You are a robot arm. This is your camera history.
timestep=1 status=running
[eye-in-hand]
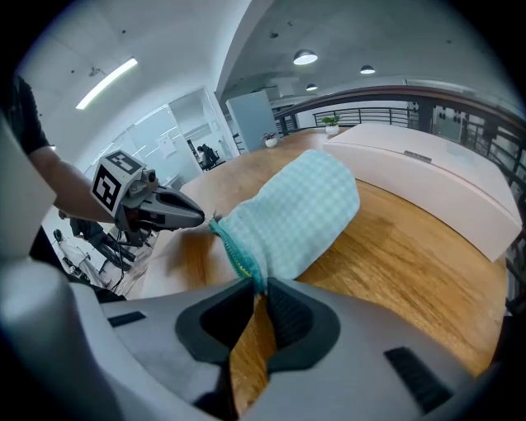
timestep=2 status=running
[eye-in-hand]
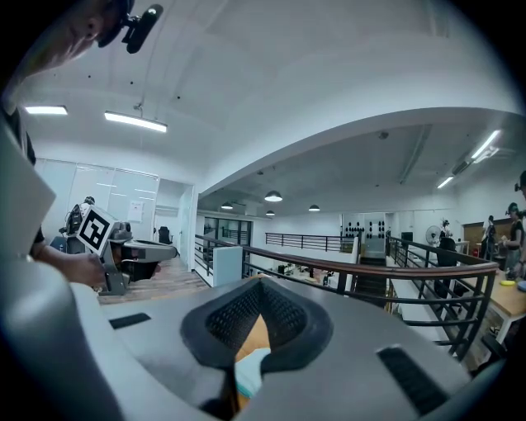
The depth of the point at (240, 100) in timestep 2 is 78 in.
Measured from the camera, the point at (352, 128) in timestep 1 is 9 in away.
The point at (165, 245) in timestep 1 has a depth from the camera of 9 in.
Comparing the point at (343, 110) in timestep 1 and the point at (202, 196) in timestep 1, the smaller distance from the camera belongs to the point at (202, 196) in timestep 1.
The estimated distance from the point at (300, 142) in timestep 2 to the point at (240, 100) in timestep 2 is 71 in.
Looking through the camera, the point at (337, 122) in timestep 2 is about 35 in away.
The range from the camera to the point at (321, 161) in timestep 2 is 140 in.
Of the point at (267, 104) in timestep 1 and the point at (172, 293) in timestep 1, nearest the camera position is the point at (172, 293) in timestep 1.
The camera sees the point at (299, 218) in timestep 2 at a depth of 274 in.
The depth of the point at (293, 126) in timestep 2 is 49 in.
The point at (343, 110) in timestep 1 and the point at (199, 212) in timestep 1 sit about 288 in from each other.
